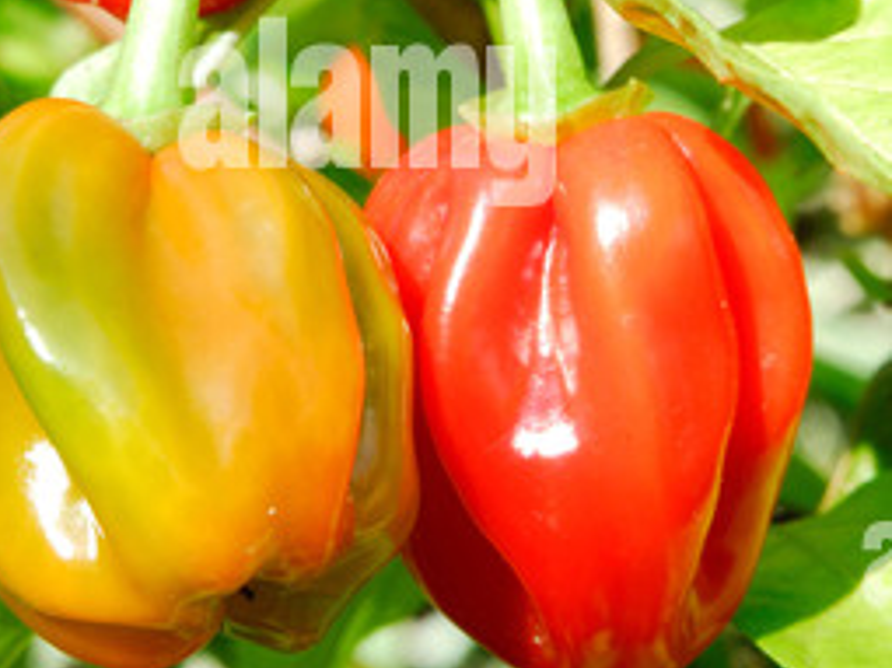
The habanero pepper at pixel 592,386 is how far from the camera? -> Roughly 25.5 cm from the viewpoint.
Determine whether the yellow-orange pepper at pixel 162,382 is located at a distance greater than 20 cm from the camera. -> yes
Let me know the depth of the surface at 309,327. -> It's 24.8 cm away.
Estimate how far from the lens the surface at 669,575 is. -> It's 25.4 cm away.
